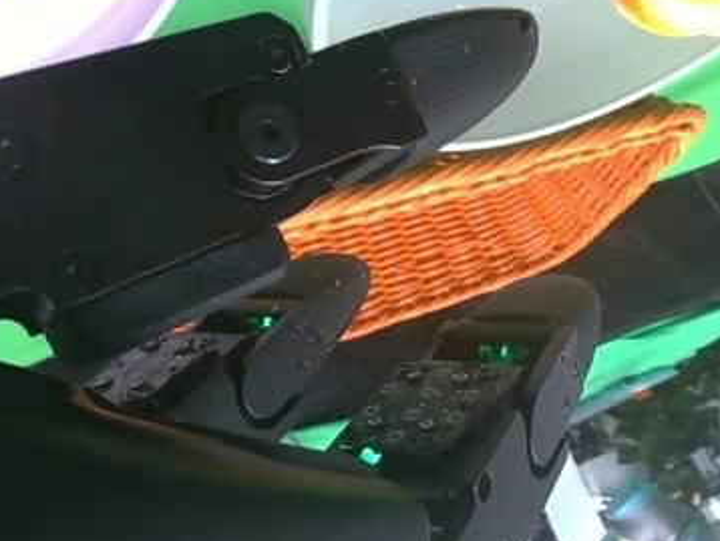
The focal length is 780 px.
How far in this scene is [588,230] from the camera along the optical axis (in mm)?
492

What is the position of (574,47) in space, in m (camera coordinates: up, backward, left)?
(0.082, -0.285, -0.079)

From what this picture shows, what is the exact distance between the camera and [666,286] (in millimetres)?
1011

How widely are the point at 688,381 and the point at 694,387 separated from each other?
4.5cm

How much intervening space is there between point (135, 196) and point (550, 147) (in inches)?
10.11

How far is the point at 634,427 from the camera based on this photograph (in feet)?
13.26

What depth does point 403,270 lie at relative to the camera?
0.48 metres

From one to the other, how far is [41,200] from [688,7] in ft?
0.67

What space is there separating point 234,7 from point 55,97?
0.25 m

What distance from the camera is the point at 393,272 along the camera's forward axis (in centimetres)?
48.4

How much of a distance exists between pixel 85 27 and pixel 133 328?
0.776 ft

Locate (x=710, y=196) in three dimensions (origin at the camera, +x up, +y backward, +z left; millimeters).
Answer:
(106, -1066, -495)

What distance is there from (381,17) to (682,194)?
0.91m

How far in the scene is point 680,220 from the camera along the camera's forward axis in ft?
3.44

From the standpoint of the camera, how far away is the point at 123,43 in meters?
0.28

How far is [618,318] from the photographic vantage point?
0.99 m

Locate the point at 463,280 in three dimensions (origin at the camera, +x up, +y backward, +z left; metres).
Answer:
(-0.007, -0.500, -0.067)

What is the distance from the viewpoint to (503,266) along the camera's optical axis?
0.51 meters
